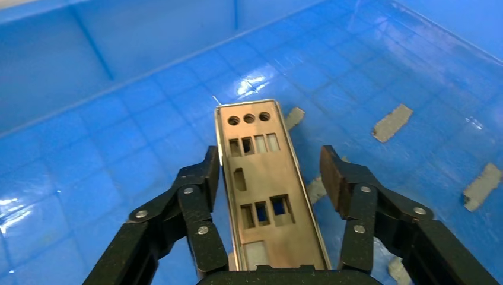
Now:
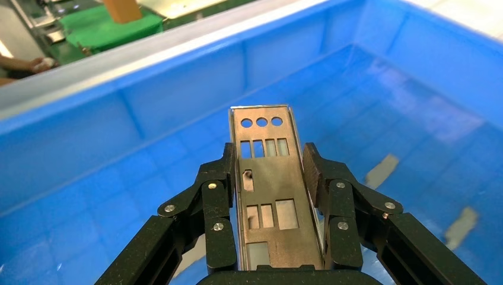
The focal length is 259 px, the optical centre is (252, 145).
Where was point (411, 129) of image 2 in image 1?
[426, 79]
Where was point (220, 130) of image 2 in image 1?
[205, 76]
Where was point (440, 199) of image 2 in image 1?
[459, 154]
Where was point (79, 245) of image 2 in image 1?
[30, 200]
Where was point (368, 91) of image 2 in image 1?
[376, 37]
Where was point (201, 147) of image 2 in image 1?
[182, 94]
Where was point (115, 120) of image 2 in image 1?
[73, 52]
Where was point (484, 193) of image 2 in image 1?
out of view
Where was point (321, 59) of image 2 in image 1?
[323, 3]
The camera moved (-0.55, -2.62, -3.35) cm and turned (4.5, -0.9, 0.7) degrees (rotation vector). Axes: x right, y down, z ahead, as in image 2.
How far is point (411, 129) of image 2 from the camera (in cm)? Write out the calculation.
In image 1: (426, 79)
Lens distortion: small
With the camera's turn undone = (426, 79) rotated by (-4.5, 0.9, -0.7) degrees = (428, 98)
Shift in y = 98 - 129 = -31 px
Pixels from centre = 98 - 145 = -47 px
Depth = (focal length * move down - pixels from centre * move ahead) / shift = (259 * (-2.62) - (-47) * (-3.35)) / (-31) = (-678.58 - 157.45) / (-31) = -836.03 / (-31) = 27.0 cm
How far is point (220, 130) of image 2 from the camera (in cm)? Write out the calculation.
In image 1: (205, 76)
Lens distortion: small
With the camera's turn undone = (205, 76) rotated by (-4.5, 0.9, -0.7) degrees = (209, 98)
Shift in y = 98 - 130 = -32 px
Pixels from centre = 98 - 145 = -47 px
Depth = (focal length * move down - pixels from centre * move ahead) / shift = (259 * (-2.62) - (-47) * (-3.35)) / (-32) = (-678.58 - 157.45) / (-32) = -836.03 / (-32) = 26.1 cm
